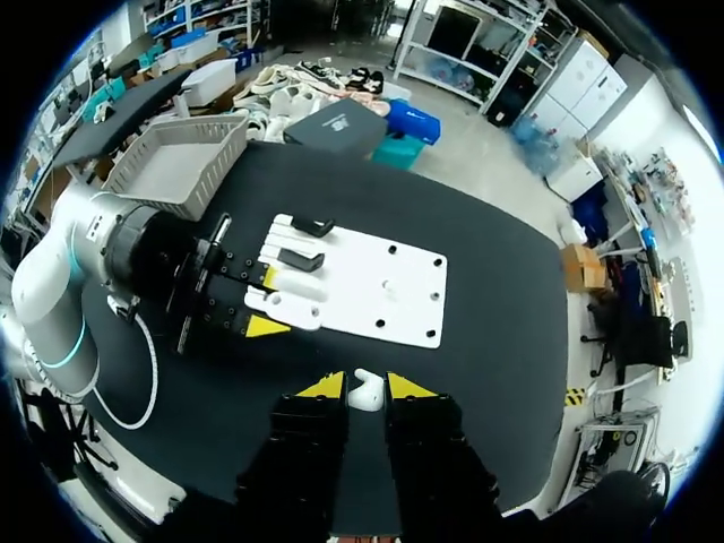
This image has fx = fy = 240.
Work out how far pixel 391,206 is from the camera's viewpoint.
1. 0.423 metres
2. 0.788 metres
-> 1
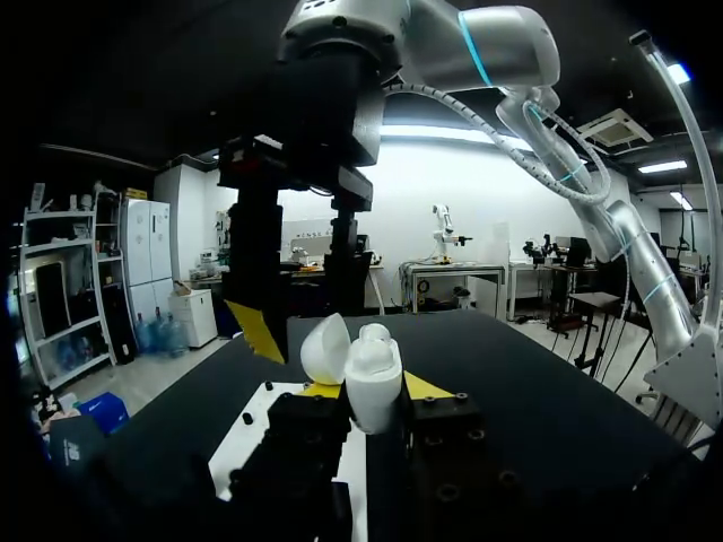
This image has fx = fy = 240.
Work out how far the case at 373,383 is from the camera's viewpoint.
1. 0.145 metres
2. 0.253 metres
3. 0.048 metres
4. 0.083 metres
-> 4
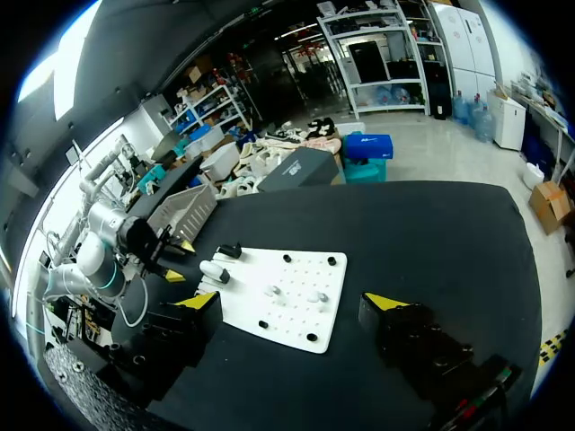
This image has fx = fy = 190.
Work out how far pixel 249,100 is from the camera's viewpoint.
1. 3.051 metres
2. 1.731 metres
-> 1
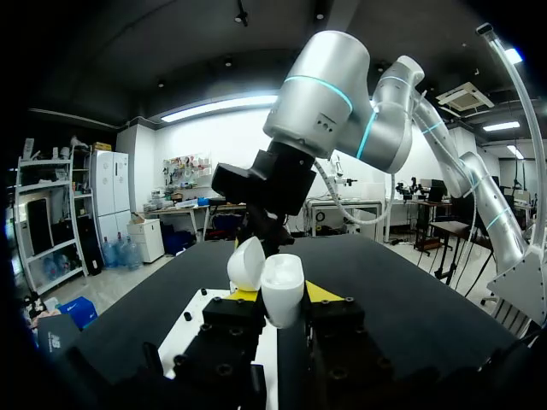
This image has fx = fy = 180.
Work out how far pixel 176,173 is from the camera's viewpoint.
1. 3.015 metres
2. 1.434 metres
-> 1
